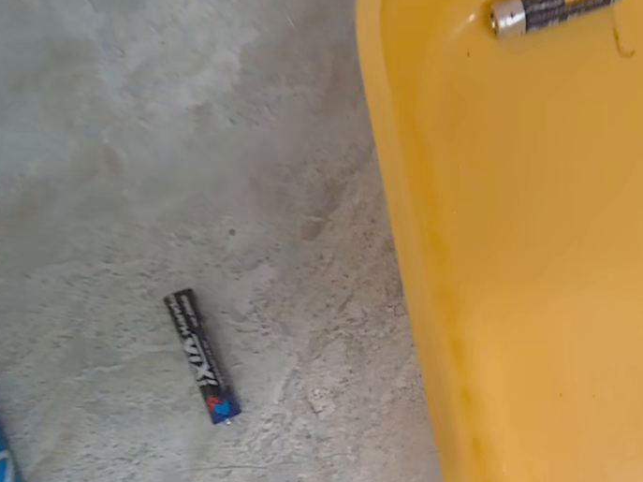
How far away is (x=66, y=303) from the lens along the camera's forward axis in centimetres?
22.9

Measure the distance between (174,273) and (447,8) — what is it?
0.387 ft

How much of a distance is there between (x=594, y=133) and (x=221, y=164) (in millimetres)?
121

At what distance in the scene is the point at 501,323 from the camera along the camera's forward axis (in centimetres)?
19.7

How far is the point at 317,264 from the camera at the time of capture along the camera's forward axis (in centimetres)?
21.3

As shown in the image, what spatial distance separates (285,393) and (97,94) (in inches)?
4.25

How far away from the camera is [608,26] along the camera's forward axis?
19.5 cm

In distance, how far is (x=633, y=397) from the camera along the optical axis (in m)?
0.19

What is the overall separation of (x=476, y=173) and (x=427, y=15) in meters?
0.05

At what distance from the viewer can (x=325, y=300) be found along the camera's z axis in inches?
8.36

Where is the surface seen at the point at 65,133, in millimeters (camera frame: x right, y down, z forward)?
(-77, -30, 231)

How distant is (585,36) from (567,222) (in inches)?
2.20

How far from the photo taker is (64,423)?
0.23m

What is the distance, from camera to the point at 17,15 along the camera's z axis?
0.774 feet

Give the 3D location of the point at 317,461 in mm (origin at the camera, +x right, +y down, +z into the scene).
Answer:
(0, 70, 210)

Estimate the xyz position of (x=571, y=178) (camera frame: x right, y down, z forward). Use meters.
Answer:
(0.081, -0.019, 0.195)

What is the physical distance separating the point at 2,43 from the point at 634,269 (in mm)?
213

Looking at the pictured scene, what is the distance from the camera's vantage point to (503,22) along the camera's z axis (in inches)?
7.74
